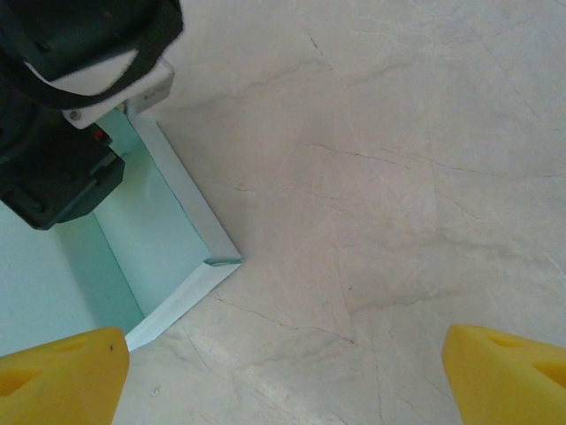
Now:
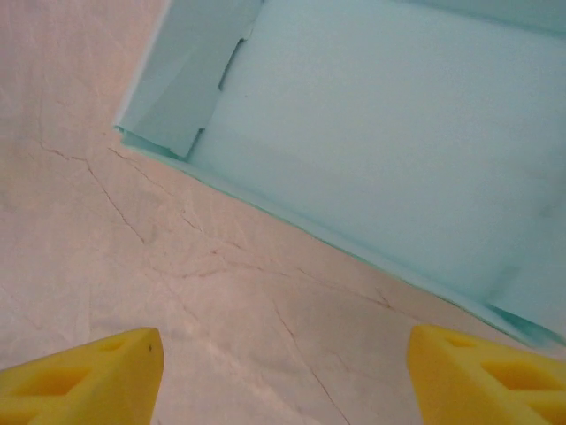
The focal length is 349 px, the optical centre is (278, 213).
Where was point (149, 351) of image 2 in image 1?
on the gripper
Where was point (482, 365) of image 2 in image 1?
on the gripper
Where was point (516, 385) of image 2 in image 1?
on the gripper
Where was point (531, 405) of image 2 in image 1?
on the gripper
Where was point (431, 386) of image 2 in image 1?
on the gripper
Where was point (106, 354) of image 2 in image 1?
on the gripper
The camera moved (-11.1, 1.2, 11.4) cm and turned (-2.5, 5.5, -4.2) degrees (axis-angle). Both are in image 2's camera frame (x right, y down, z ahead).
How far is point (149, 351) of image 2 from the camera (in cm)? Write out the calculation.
Same point in image 1: it moves with the camera, so can't triangulate
Estimated depth ≈ 8.7 cm
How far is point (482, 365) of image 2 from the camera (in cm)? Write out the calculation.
Same point in image 1: it moves with the camera, so can't triangulate
Estimated depth ≈ 6.8 cm
